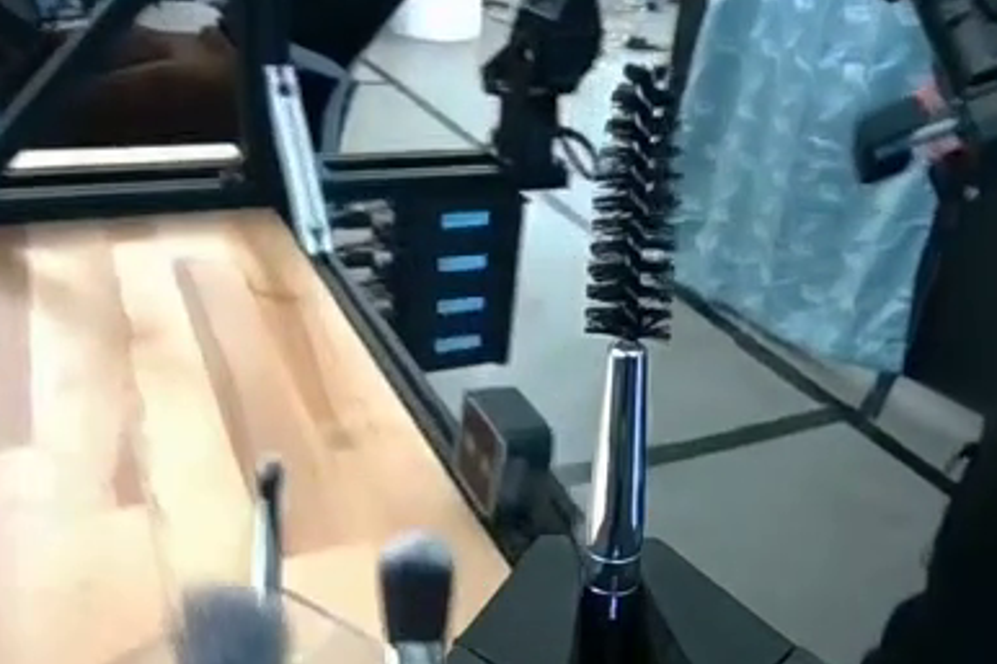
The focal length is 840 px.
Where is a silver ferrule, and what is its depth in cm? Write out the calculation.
Position in the image: (618, 461)
Endpoints: (614, 564), (620, 342)
Apparent size = √((620 - 614)² + (564 - 342)²) = 222 px
Physical size ≈ 2.5 cm
Depth = focal length × physical size / apparent size = 840 × 2.5 / 222 = 9.5 cm
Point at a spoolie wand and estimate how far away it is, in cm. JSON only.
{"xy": [628, 272], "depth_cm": 9.3}
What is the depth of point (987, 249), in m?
1.95
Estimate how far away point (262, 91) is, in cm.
64.3
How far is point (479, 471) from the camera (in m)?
0.38
